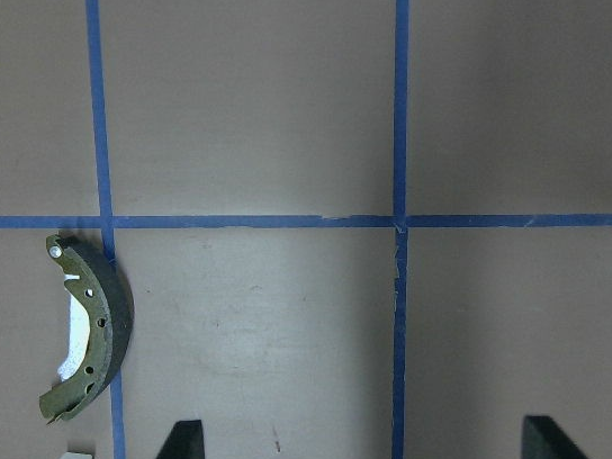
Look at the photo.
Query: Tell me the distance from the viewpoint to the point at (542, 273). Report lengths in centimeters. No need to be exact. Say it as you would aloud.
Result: Forty-two centimetres.
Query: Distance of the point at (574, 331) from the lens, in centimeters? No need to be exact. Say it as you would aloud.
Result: Forty-two centimetres.
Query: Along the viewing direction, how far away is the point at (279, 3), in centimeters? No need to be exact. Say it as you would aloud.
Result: Forty-one centimetres.
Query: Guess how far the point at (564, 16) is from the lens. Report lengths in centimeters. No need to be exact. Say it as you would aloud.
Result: Thirty-nine centimetres.
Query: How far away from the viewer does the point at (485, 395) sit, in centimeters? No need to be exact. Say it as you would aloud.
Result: Forty-three centimetres.
